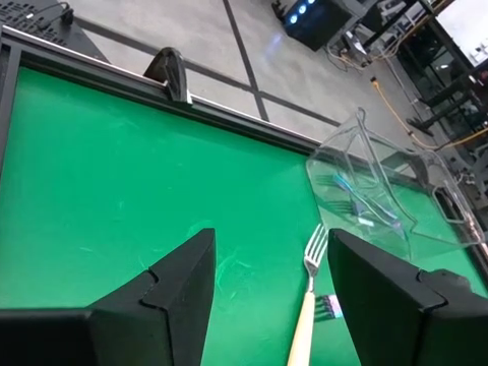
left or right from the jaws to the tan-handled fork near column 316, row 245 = right
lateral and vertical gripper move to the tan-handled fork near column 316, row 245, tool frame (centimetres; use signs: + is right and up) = [7.7, -14.5]
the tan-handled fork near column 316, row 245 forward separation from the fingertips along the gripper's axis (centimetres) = 24.8
